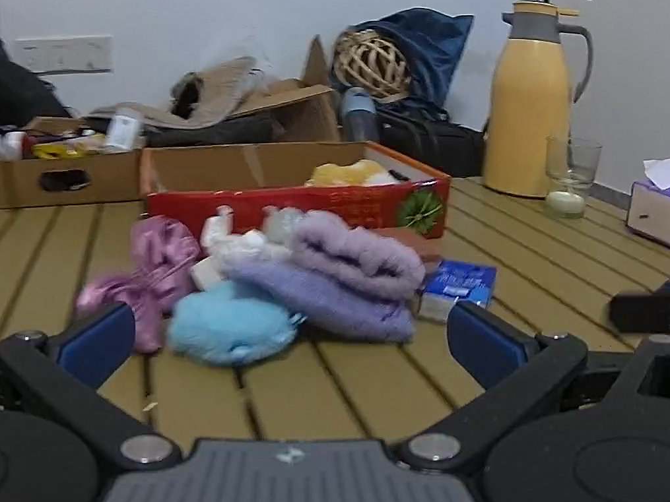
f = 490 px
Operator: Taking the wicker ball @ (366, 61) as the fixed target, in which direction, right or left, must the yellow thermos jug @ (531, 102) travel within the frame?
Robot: Left
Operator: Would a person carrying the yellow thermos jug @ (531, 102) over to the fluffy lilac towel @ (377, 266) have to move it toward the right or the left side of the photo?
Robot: Left
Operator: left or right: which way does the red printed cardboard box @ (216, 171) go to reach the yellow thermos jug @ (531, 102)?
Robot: Right
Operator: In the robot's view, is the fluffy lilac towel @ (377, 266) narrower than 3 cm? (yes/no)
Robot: No
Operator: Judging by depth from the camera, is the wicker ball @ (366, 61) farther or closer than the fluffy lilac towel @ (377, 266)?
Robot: Farther
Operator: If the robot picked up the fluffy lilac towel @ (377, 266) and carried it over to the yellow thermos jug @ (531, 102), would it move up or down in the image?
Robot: Up
